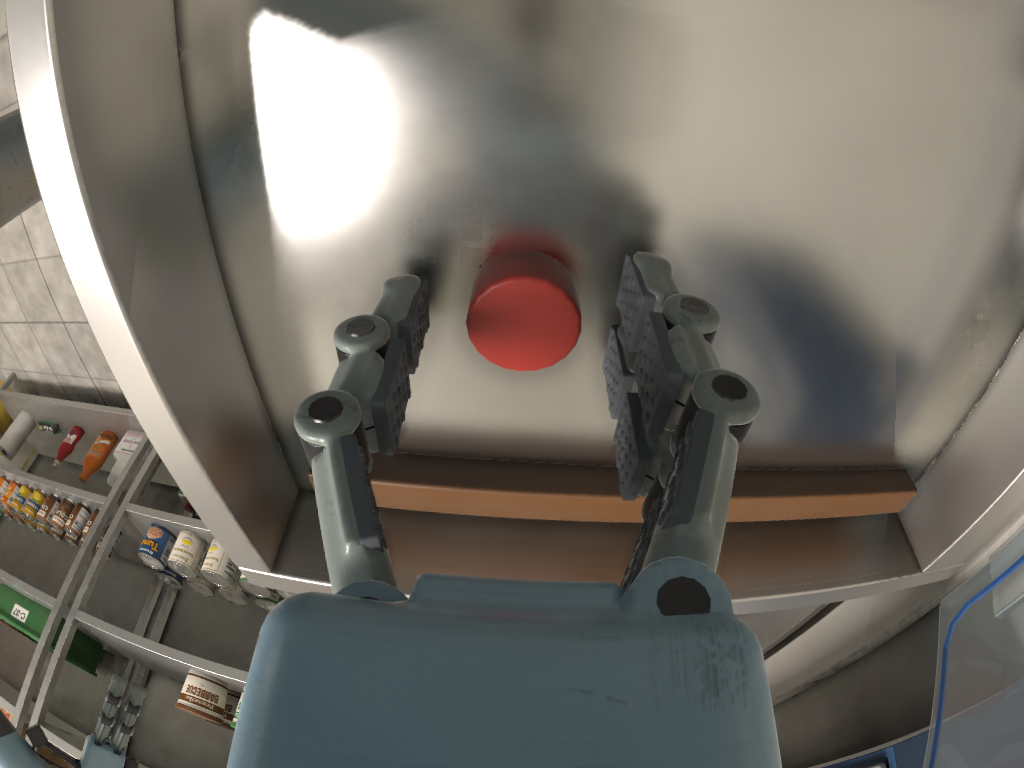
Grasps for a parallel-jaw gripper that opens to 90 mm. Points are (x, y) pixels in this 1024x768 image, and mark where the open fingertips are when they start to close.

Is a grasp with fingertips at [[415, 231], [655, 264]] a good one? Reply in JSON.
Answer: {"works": false, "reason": "slips"}

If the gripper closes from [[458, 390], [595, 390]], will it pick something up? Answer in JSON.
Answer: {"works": false, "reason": "misses"}

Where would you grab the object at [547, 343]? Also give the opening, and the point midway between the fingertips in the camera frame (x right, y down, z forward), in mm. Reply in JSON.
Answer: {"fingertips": [[437, 301], [613, 306]], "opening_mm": 55, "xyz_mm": [4, -25, 151]}

